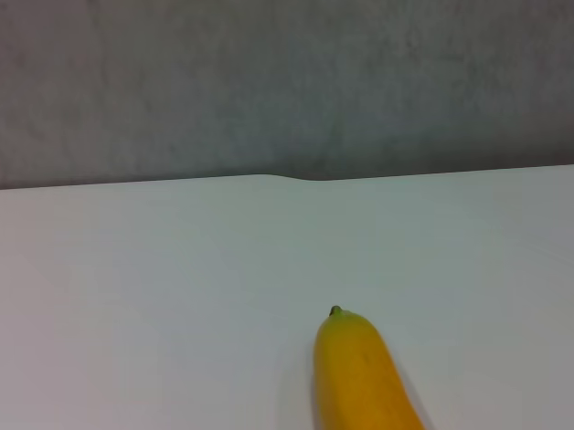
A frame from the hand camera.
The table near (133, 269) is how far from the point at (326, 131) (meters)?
Close to 0.206m.
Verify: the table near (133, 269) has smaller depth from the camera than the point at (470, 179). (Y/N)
Y
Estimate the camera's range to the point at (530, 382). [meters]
Looks like 0.292m.
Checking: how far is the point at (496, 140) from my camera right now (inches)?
Close to 20.7in.
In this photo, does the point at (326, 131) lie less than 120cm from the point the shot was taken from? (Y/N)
Y
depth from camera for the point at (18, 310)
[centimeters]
About 33.3cm from the camera.
